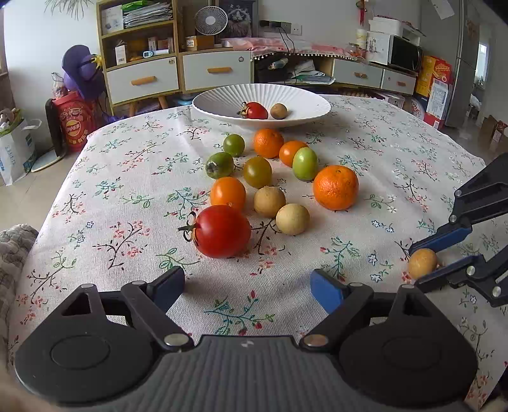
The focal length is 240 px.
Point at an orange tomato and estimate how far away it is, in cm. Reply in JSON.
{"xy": [228, 190], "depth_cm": 18.8}
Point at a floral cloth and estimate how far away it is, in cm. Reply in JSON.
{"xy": [135, 183], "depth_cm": 23.8}
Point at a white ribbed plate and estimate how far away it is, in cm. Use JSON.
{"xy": [221, 103], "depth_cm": 35.5}
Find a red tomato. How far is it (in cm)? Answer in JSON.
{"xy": [251, 110], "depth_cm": 30.7}
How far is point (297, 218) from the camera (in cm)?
17.2
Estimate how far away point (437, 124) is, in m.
1.326
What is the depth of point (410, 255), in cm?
16.0
